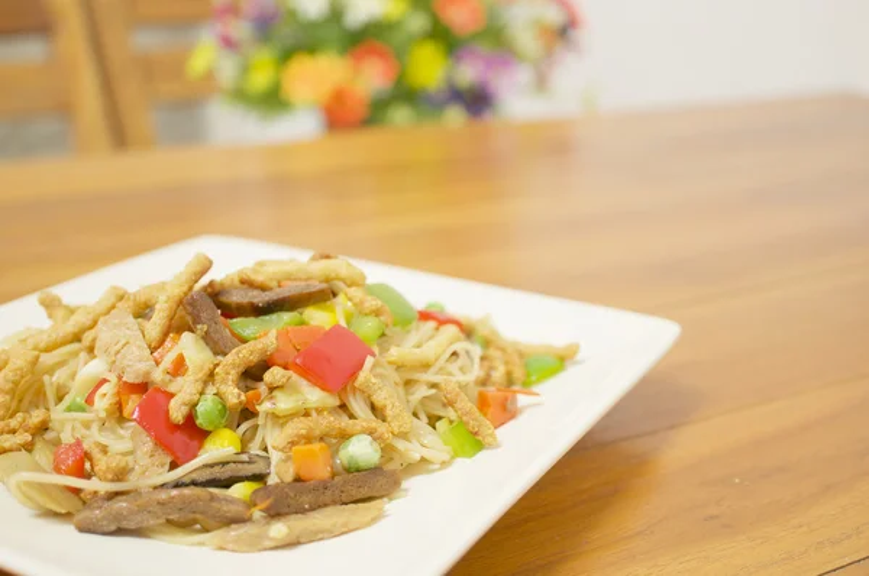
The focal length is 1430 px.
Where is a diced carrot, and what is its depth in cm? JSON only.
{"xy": [293, 343], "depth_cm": 40.1}
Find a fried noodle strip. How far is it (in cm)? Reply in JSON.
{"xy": [329, 430], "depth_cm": 38.1}
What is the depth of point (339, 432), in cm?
38.3
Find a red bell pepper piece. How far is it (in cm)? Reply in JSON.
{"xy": [167, 429], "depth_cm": 38.2}
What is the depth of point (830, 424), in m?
0.43
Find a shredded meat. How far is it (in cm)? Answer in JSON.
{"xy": [160, 510], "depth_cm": 34.9}
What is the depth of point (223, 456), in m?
0.38
